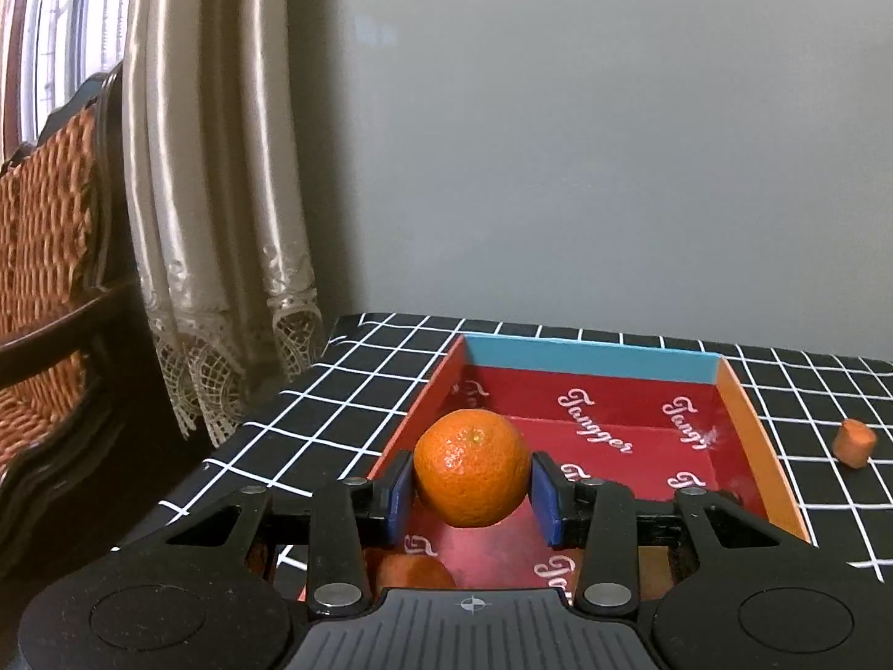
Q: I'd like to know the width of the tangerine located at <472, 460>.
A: about 1.3 inches
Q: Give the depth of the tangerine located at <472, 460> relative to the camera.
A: about 4.9 inches
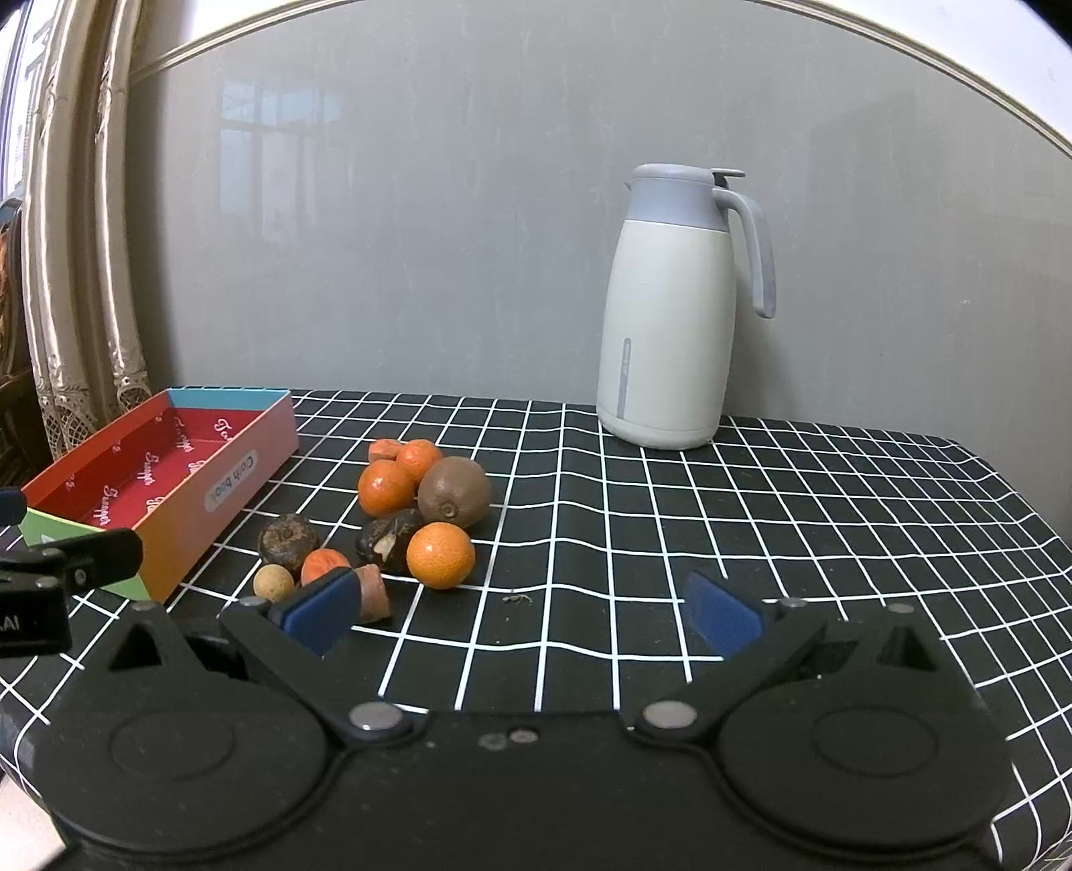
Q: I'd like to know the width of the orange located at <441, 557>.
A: about 1.5 inches
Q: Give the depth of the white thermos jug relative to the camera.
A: about 16.2 inches
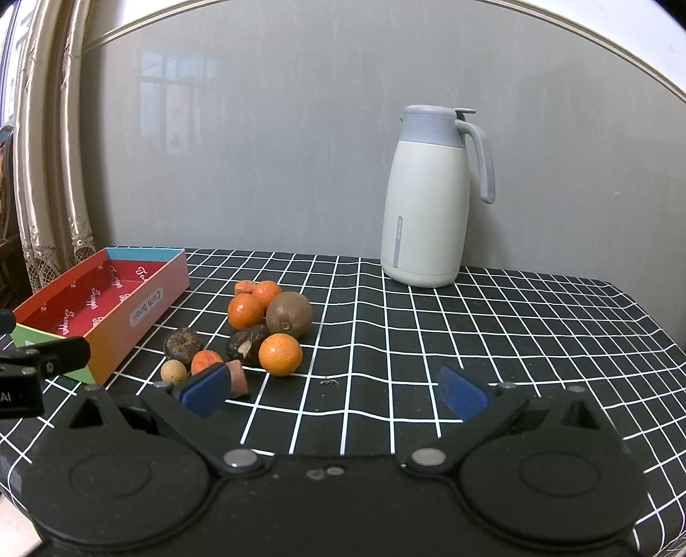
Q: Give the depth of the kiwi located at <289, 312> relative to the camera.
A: about 13.0 inches
